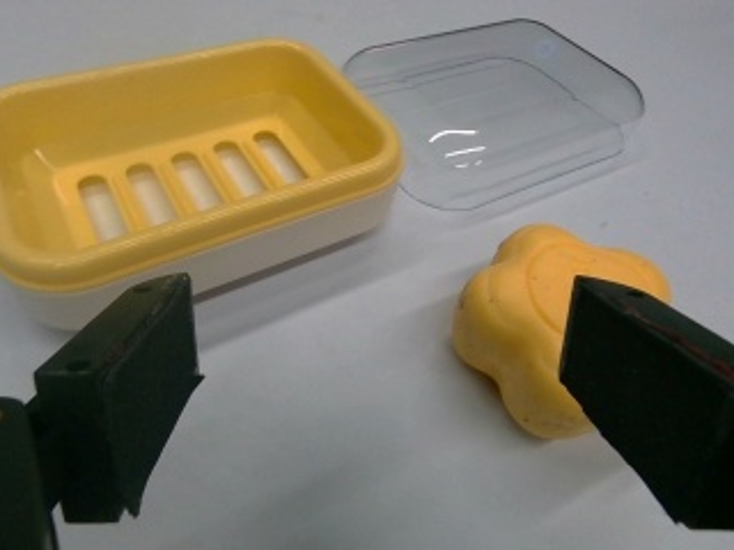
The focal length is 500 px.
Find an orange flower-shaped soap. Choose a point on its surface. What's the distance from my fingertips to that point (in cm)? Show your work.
Where the fingertips would meet: at (375, 303), depth ≈ 11.2 cm
Orange flower-shaped soap: at (514, 301), depth ≈ 13.4 cm
Forward = object depth - fingertip depth = 13.4 - 11.2 = 2.2 cm
Right of the fingertips ≈ 4.0 cm
Down from the fingertips ≈ 0.1 cm
Distance = √(forward² + right² + down²) = √(2.2² + 4.0² + 0.1²) = 4.6 cm
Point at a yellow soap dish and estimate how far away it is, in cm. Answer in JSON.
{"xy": [200, 163], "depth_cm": 19.2}
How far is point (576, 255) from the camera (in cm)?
14.4
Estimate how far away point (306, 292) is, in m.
0.170
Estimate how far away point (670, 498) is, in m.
0.069
